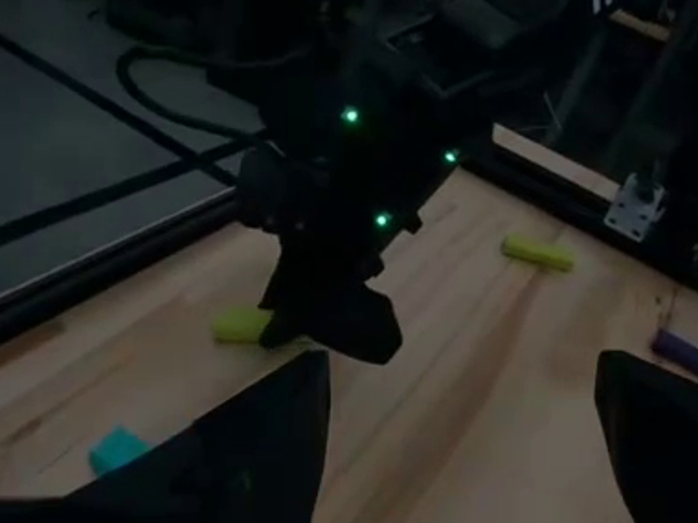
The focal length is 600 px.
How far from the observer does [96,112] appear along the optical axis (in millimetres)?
2267

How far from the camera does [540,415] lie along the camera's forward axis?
0.45 m

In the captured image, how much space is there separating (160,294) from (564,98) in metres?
2.80

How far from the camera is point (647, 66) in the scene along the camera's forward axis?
2538 mm

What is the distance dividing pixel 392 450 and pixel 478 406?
85 mm

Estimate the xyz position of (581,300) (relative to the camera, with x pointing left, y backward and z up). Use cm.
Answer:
(-23.7, -58.6, -3.9)

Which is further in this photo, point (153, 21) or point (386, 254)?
point (153, 21)

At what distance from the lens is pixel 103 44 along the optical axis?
2713 mm

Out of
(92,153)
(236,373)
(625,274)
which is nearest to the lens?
(236,373)

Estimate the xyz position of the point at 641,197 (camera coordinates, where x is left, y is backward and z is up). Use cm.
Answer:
(-37.9, -73.8, 8.3)

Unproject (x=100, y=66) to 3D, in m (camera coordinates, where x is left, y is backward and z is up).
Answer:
(1.013, -2.552, 0.798)

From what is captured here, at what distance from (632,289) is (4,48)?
103.50 inches

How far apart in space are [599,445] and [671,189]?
0.34 metres

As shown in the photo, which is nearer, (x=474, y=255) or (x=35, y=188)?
(x=474, y=255)

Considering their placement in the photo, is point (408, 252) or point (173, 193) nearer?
point (408, 252)

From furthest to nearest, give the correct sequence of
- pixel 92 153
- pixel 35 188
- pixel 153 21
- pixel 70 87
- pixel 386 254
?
pixel 153 21 → pixel 70 87 → pixel 92 153 → pixel 35 188 → pixel 386 254

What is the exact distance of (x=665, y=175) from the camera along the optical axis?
625mm

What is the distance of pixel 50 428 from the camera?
1.206 feet

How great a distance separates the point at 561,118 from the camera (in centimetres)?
287.0

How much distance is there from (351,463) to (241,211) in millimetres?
176

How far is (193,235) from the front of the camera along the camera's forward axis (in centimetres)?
52.8

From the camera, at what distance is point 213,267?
0.51 metres

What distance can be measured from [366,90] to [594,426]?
1.047 feet
